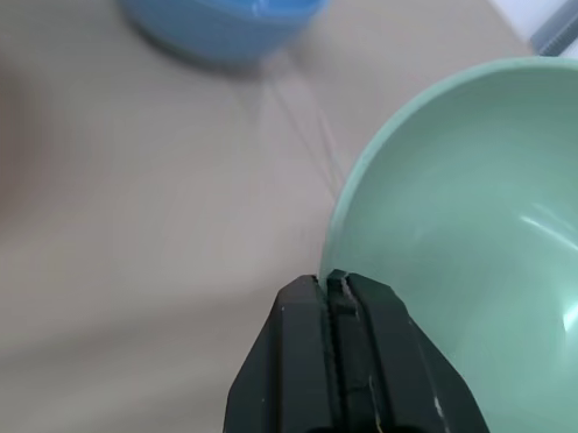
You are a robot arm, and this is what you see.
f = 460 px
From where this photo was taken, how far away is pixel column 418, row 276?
0.133 m
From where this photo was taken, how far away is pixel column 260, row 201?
0.255 m
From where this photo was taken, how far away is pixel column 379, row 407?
0.061 m
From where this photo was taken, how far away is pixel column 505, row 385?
0.137 m
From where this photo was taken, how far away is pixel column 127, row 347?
0.181 m
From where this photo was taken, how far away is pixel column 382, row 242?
0.126 m
